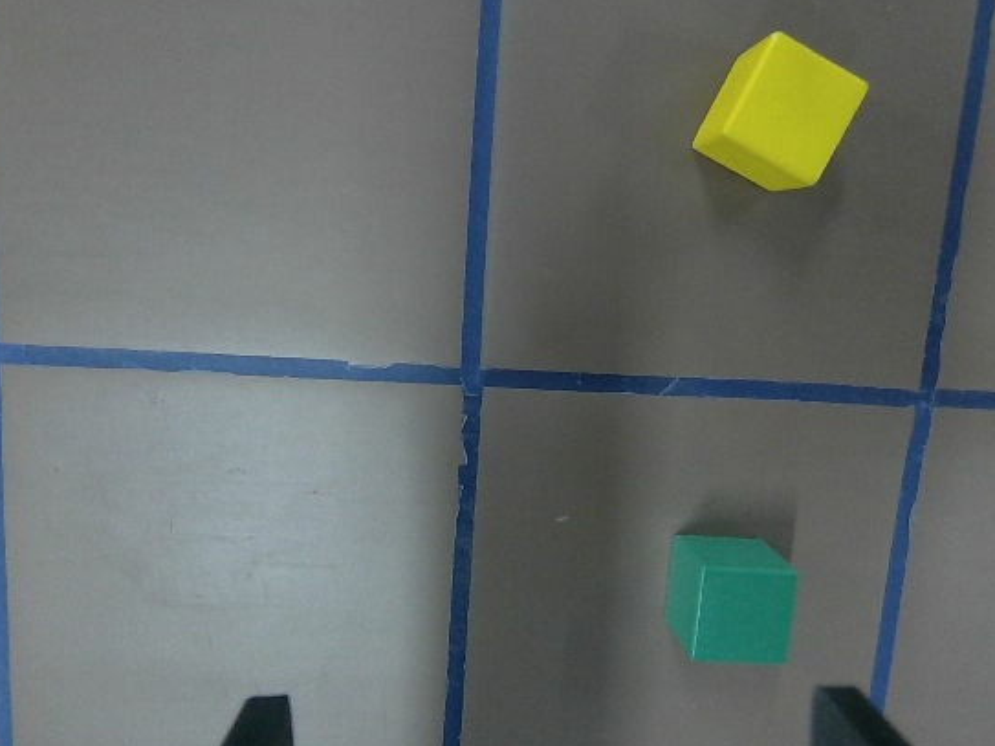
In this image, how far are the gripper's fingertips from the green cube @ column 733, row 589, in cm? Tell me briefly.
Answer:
Measured from the fingertips, the green cube @ column 733, row 589 is 27.6 cm away.
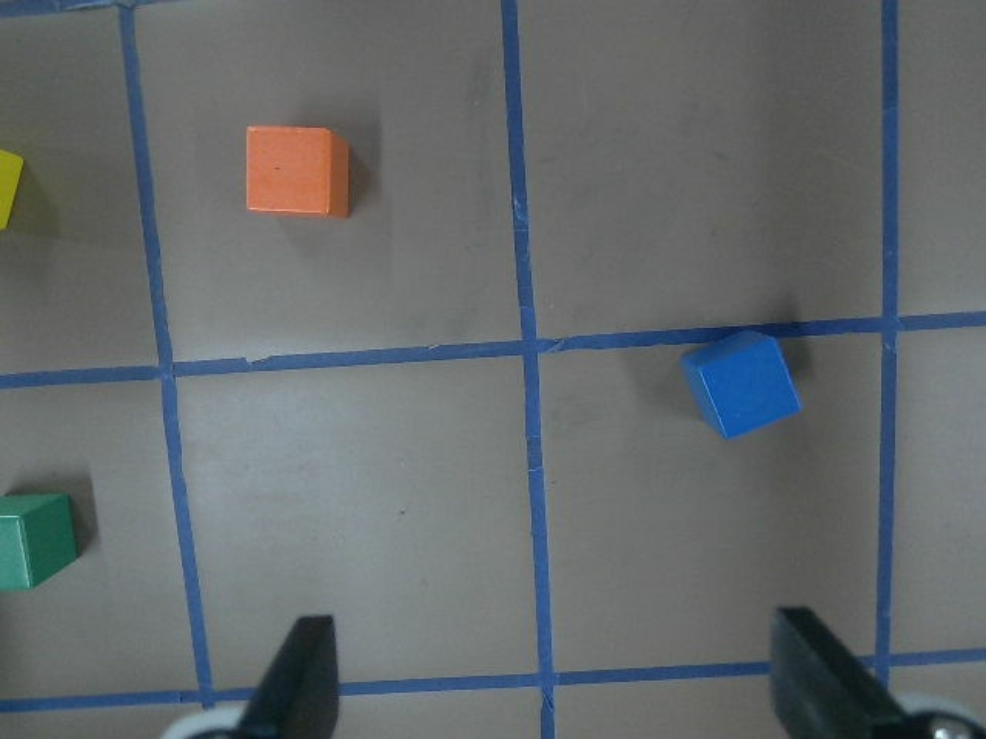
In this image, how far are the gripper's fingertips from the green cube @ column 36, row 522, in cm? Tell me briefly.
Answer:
Measured from the fingertips, the green cube @ column 36, row 522 is 43.3 cm away.
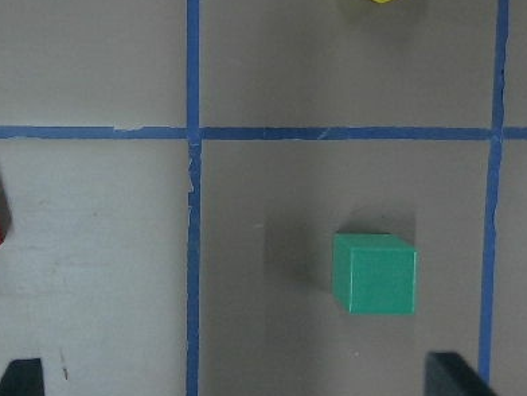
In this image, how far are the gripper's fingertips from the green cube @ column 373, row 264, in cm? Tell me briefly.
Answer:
Measured from the fingertips, the green cube @ column 373, row 264 is 32.0 cm away.
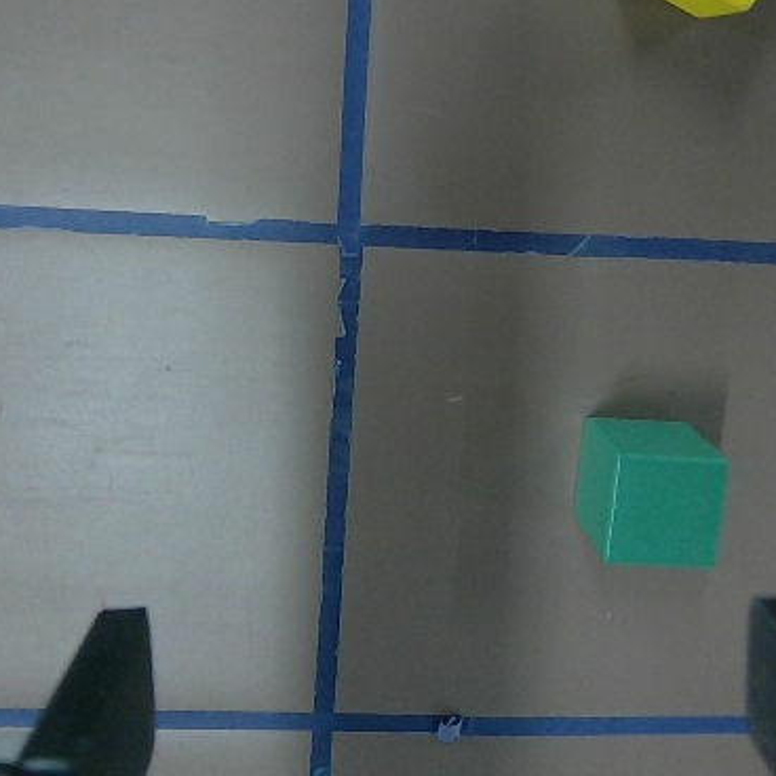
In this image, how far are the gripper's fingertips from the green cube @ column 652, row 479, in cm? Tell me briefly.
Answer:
Measured from the fingertips, the green cube @ column 652, row 479 is 27.0 cm away.
